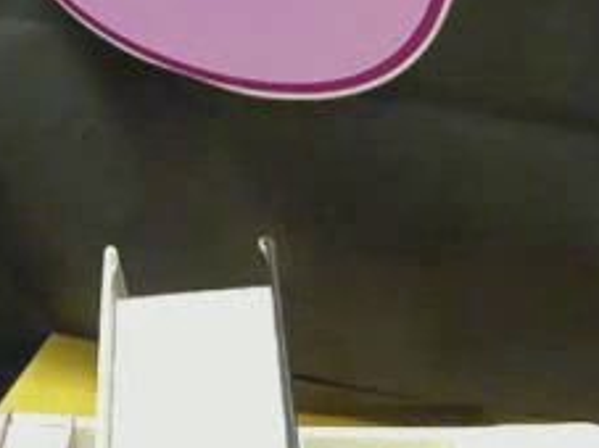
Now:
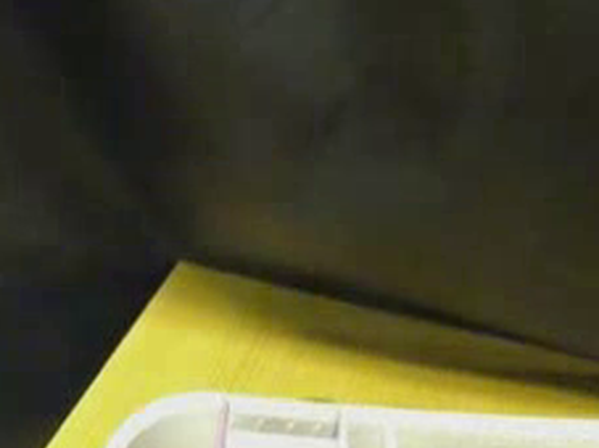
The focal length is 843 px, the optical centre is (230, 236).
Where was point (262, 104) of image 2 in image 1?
[81, 216]
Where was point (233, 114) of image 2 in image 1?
[62, 224]
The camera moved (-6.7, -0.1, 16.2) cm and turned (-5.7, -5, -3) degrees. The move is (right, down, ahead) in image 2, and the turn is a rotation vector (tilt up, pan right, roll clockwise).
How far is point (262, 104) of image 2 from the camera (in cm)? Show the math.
Match in image 1: (81, 216)
Lens distortion: too large to triangulate
Depth by eye ≈ 43.0 cm
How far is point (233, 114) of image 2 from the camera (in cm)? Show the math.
Match in image 1: (62, 224)
Lens distortion: too large to triangulate
Depth by eye ≈ 44.2 cm
